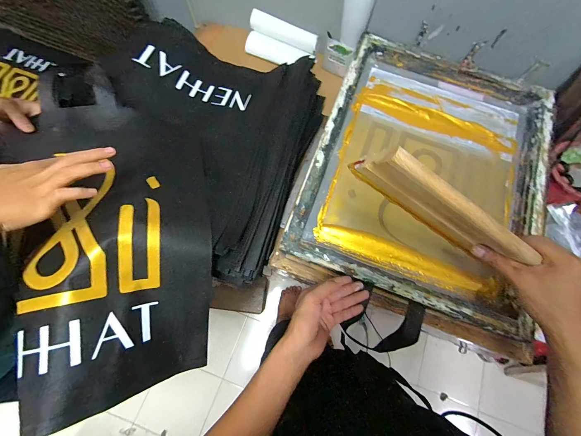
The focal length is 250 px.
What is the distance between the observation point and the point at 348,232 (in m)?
0.502

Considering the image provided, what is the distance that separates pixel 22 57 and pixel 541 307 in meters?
1.827

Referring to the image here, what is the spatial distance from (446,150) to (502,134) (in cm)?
14.1

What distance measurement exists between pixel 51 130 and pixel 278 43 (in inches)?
25.68

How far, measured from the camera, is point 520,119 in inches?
22.84

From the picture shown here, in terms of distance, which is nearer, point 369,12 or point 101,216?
point 101,216

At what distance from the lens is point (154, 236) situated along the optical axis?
0.407m

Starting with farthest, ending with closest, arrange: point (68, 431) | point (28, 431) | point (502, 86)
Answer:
point (68, 431), point (502, 86), point (28, 431)

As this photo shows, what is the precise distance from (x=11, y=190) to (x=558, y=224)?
38.71 inches

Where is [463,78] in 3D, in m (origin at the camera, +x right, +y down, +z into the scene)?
(0.405, -0.326, 0.596)

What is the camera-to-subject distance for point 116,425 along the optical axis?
3.840 feet

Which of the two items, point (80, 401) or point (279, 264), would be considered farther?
point (279, 264)

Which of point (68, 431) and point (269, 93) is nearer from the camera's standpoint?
point (269, 93)

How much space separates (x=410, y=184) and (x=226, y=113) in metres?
0.504

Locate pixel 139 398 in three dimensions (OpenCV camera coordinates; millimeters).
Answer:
(-723, 866, 1216)

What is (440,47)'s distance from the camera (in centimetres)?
70.8

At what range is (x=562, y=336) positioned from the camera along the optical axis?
0.301 m

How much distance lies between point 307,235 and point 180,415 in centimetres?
126.8

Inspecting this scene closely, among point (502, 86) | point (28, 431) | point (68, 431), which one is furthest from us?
point (68, 431)

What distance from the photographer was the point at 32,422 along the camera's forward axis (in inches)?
12.37

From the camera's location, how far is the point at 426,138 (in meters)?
0.567

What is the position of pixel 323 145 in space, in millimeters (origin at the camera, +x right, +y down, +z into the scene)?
(68, -146, 512)

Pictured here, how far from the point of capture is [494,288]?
1.542ft
